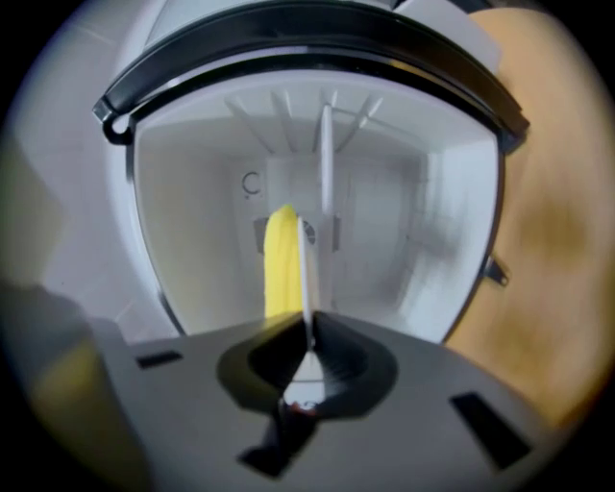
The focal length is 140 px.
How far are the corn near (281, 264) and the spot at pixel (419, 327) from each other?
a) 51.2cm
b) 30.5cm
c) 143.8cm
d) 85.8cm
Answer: b)
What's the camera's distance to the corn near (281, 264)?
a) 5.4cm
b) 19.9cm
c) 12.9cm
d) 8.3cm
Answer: c)
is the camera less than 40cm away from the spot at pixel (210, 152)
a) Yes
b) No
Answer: a)
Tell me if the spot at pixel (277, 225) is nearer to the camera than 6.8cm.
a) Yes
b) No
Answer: b)
